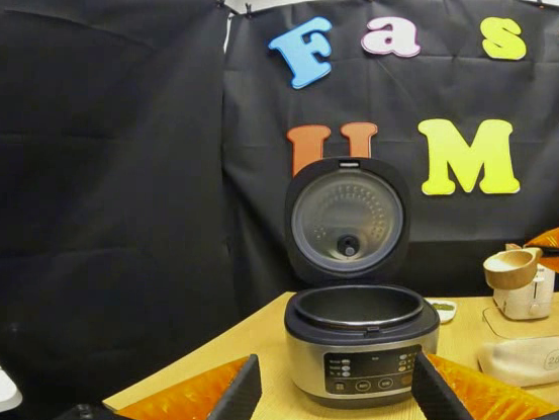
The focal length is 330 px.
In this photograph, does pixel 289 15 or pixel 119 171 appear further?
pixel 289 15

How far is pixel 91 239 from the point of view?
2.699 feet

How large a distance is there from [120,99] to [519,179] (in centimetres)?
132.5

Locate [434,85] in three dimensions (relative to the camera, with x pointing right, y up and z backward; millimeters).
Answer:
(523, 510, -965)

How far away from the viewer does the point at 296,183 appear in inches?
19.68

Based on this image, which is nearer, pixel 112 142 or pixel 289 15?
pixel 112 142

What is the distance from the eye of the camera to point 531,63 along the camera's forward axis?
0.794 meters

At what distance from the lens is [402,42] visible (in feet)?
3.344

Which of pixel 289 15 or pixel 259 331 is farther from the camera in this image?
pixel 289 15

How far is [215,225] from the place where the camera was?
3.863ft

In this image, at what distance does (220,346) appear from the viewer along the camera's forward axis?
2.143ft

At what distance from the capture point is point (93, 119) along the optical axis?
82.3 centimetres

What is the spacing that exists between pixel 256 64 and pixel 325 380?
51.58 inches

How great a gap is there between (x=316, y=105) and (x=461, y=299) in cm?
90.7

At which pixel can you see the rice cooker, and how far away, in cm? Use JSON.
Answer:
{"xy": [360, 348], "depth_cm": 34.7}

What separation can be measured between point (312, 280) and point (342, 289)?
5.7 cm

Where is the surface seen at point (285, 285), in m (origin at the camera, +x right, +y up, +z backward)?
(0.016, -0.316, -1.160)

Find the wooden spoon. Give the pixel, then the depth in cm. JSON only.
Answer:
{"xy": [511, 267], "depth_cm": 33.2}

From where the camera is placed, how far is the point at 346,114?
3.595ft
